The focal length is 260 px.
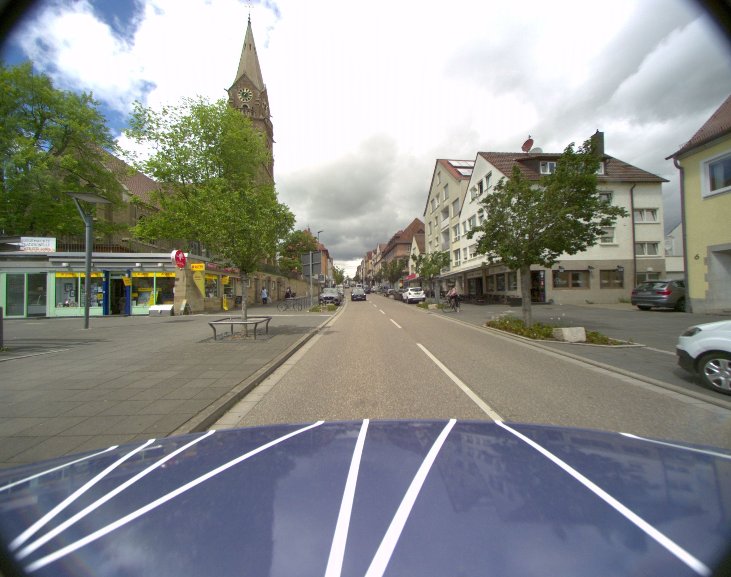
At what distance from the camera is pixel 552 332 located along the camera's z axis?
8009 mm

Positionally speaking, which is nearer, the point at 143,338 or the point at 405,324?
the point at 143,338

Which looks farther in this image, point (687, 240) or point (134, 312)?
point (134, 312)

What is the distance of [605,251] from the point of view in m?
18.2

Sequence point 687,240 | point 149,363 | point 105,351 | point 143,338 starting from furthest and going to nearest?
point 687,240
point 143,338
point 105,351
point 149,363

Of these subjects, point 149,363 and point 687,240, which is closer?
point 149,363

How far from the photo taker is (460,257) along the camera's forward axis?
26902mm

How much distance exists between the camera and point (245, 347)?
7142 mm

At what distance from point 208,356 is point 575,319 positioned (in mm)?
14139

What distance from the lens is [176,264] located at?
1429 cm

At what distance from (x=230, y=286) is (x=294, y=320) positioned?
10528 mm

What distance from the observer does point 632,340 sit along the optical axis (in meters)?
7.30

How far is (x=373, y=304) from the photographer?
25461 mm

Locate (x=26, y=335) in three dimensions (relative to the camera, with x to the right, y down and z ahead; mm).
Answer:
(-12680, 1638, 9558)

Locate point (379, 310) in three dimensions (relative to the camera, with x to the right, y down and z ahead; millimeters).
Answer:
(970, 1432, 19753)

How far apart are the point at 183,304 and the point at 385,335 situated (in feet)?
41.4

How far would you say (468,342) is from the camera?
772 centimetres

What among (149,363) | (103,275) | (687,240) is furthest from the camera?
(103,275)

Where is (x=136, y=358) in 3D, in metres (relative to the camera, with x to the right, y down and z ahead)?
(-5.38, 1.56, 5.98)

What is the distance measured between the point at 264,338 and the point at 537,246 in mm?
9288

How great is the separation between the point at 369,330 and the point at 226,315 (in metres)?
10.2

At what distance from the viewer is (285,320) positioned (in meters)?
13.6

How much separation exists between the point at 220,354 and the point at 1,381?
328cm
